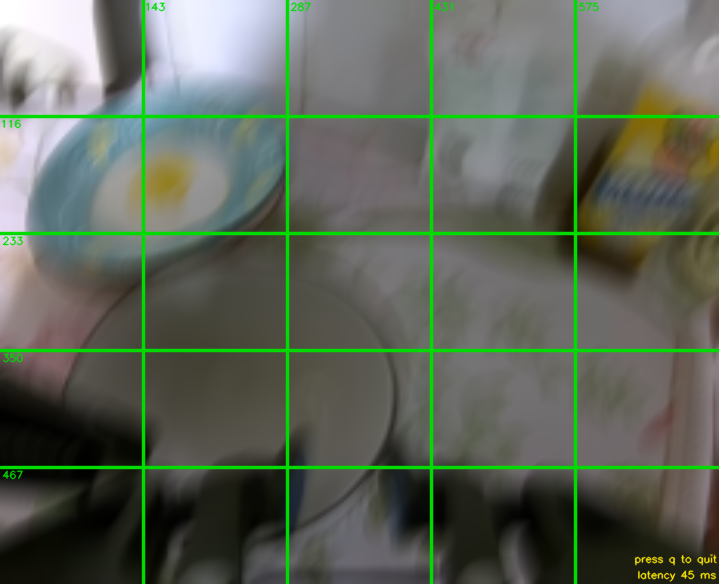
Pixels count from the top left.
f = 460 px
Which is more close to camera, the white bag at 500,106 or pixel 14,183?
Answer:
Of the white bag at 500,106 and pixel 14,183, the camera is closer to the white bag at 500,106.
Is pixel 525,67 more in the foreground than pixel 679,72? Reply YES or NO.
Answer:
NO
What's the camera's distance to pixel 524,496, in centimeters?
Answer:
Measured from the camera, pixel 524,496 is 8.2 cm away.
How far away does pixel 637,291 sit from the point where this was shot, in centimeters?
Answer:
Measured from the camera, pixel 637,291 is 32.1 cm away.
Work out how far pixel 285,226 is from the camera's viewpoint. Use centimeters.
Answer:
The estimated depth of pixel 285,226 from the camera is 32.5 cm.
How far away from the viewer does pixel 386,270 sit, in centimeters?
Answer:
The distance between the camera and pixel 386,270 comes out to 30.9 cm.
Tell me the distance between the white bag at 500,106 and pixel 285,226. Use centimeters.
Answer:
In the real scene, the white bag at 500,106 and pixel 285,226 are separated by 17.3 cm, point to point.
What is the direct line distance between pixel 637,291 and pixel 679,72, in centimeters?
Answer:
As the crow flies, pixel 637,291 to pixel 679,72 is 17.2 cm.
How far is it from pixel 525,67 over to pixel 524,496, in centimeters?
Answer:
Between pixel 525,67 and pixel 524,496, the distance is 28.6 cm.
